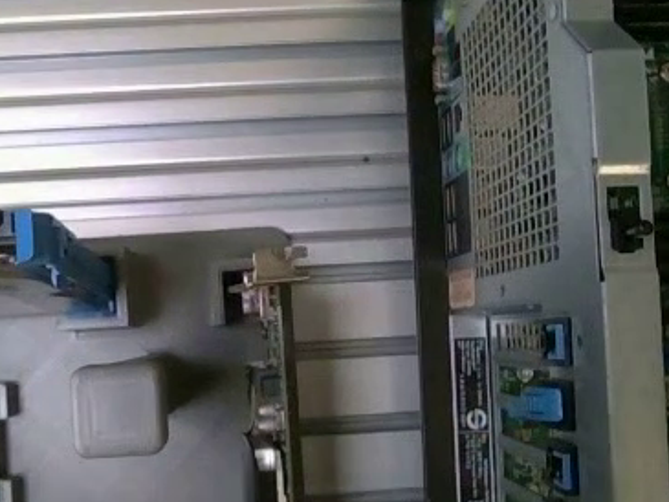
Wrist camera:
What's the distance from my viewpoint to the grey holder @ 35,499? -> 0.338 m
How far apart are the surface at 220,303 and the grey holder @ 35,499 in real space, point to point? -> 0.139 m
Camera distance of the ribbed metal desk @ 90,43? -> 0.382 m
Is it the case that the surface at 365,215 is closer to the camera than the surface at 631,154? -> nope
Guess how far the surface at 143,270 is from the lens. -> 0.363 m
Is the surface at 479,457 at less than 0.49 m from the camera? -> yep
